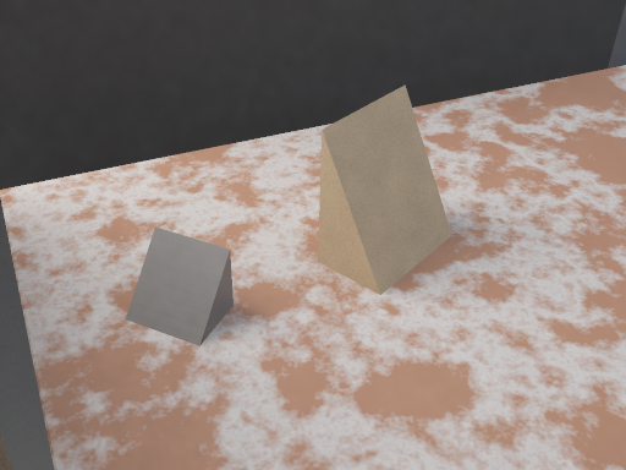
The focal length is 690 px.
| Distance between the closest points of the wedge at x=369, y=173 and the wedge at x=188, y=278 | 119mm |
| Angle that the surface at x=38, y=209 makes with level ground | 0° |
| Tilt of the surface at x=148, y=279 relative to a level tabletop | 48° |
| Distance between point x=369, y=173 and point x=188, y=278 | 224mm |
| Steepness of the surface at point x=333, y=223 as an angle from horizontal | 90° |
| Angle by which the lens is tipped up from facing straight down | 54° |
